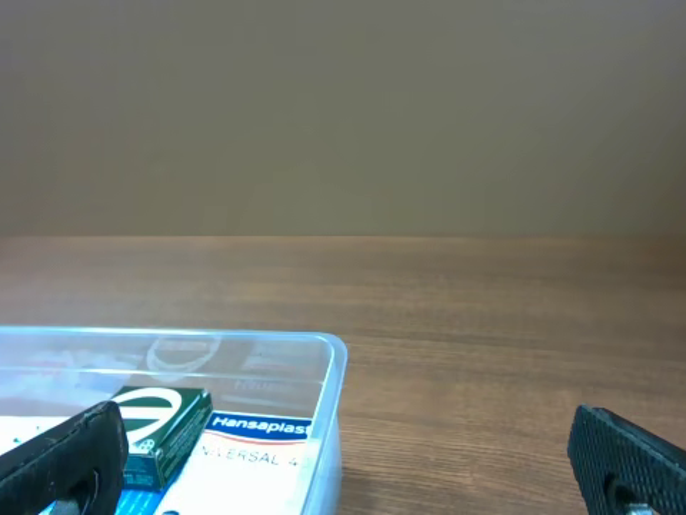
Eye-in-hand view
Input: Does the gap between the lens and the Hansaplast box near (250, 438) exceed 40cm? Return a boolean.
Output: False
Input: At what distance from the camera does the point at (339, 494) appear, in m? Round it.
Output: 0.29
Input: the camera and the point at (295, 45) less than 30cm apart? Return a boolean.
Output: False
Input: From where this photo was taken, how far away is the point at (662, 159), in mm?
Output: 513
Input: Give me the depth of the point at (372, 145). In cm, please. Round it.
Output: 59
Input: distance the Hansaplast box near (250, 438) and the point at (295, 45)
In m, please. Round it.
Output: 0.45
